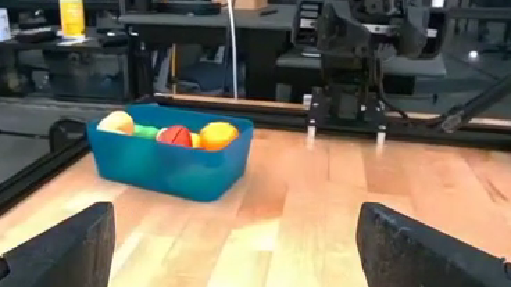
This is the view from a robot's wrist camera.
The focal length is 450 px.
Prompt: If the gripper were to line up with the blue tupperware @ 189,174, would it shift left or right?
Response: For the blue tupperware @ 189,174, it's left.

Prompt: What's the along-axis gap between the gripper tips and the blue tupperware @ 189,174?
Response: About 36.8 centimetres, forward only.

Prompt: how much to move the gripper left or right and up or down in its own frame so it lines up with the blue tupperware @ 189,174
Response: It's 2.2 centimetres to the left and 14.7 centimetres down.

